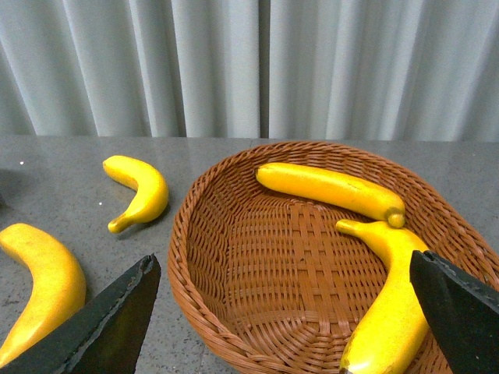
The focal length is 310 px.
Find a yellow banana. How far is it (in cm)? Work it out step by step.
Position in the image: (347, 191)
Endpoints: (260, 166), (405, 211)
Size in pixels = √((405 - 260)² + (211 - 166)²) = 152 px
Real size ≈ 17.3 cm
Depth = focal length × real size / size in pixels = 310 × 17.3 / 152 = 35.3 cm
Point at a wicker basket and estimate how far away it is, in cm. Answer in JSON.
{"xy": [274, 288], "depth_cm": 27.4}
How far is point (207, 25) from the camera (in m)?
0.56
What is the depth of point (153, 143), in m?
0.61
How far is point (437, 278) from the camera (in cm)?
8.9
